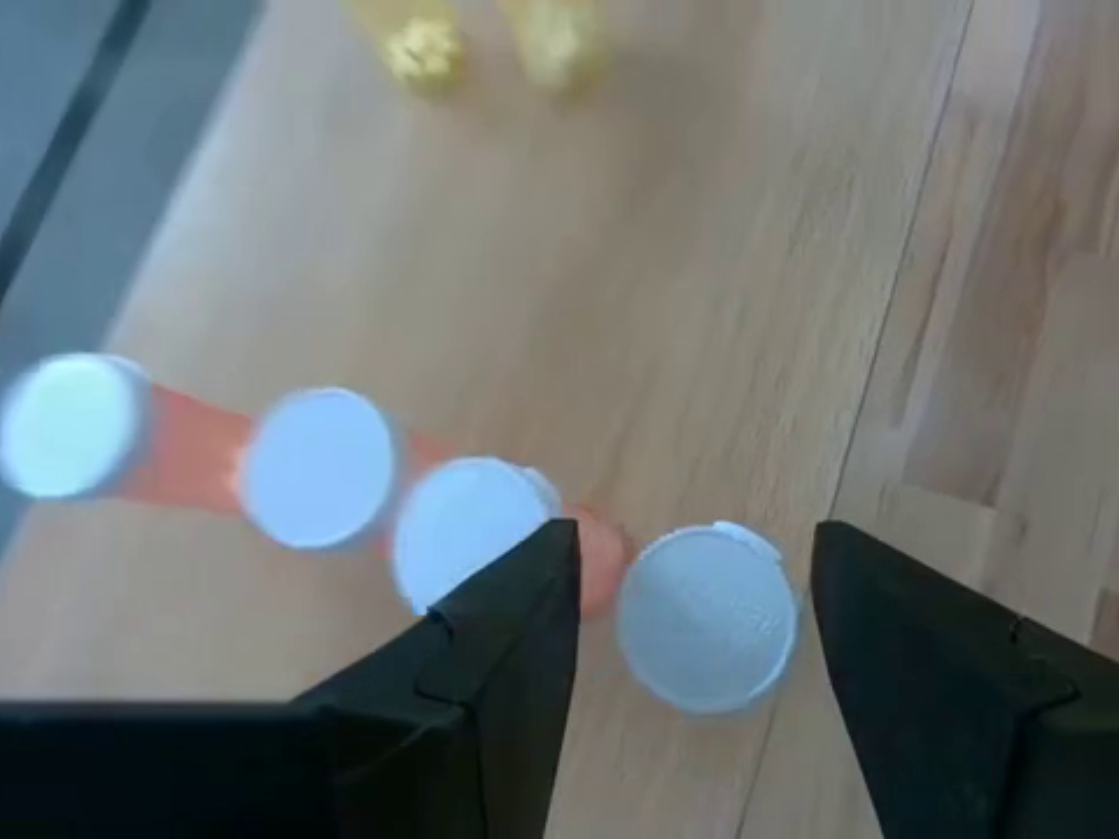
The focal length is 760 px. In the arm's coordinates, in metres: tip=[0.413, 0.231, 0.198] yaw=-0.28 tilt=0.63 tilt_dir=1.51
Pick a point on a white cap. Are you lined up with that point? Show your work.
White cap: at (707, 604)
Spot straight below the gripper: (712, 558)
Error right in the image ≈ 0.000 m
Error up in the image ≈ -0.006 m
Image right, in the arm's axes = (cos(yaw), sin(yaw)) = (cos(-0.28), sin(-0.28)) = (0.961, -0.276)
Image up, in the arm's axes = (-sin(yaw), cos(yaw)) = (0.276, 0.961)
Move = error right × image right + error up × image up = 0.000 × (0.961, -0.276) + (-0.006) × (0.276, 0.961) = (-0.002, -0.006) m
New position = tip + move = (0.413, 0.231) + (-0.002, -0.006) = (0.411, 0.225) m
Length of the move = √((-0.002)² + (-0.006)²) = 0.006 m
Lined up (within 0.02 m)? 0.006 < 0.02, so yes
